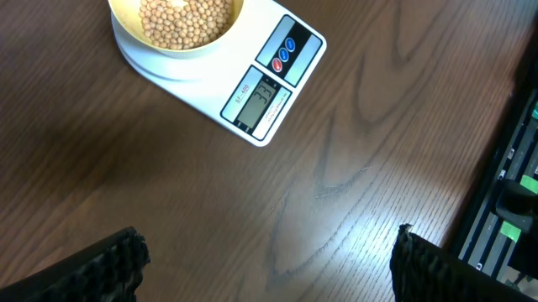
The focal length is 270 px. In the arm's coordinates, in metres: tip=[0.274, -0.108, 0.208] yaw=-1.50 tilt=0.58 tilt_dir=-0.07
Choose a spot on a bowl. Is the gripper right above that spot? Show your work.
Bowl: pixel (122, 13)
Spot straight below the gripper: (252, 203)
Error right in the picture: about -0.121 m
Error up in the picture: about 0.171 m
Picture right, in the arm's axes = (cos(yaw), sin(yaw)) = (cos(-1.50), sin(-1.50)) = (0.071, -0.997)
Picture up, in the arm's axes = (-sin(yaw), cos(yaw)) = (0.997, 0.071)
Move = error right * picture right + error up * picture up = -0.121 * (0.071, -0.997) + 0.171 * (0.997, 0.071) = (0.162, 0.133) m
New position = tip + move = (0.274, -0.108) + (0.162, 0.133) = (0.436, 0.025) m
Distance to move = sqrt(0.162^2 + 0.133^2) = 0.210 m
Lined up (within 0.02 m)? 0.210 >= 0.02, so no
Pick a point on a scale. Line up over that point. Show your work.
Scale: pixel (239, 82)
Spot straight below the gripper: (252, 203)
Error right in the picture: about -0.018 m
Error up in the picture: about 0.133 m
Picture right, in the arm's axes = (cos(yaw), sin(yaw)) = (cos(-1.50), sin(-1.50)) = (0.071, -0.997)
Picture up, in the arm's axes = (-sin(yaw), cos(yaw)) = (0.997, 0.071)
Move = error right * picture right + error up * picture up = -0.018 * (0.071, -0.997) + 0.133 * (0.997, 0.071) = (0.131, 0.027) m
New position = tip + move = (0.274, -0.108) + (0.131, 0.027) = (0.405, -0.081) m
Distance to move = sqrt(0.131^2 + 0.027^2) = 0.134 m
Lined up before moving (within 0.02 m)? 0.134 >= 0.02, so no
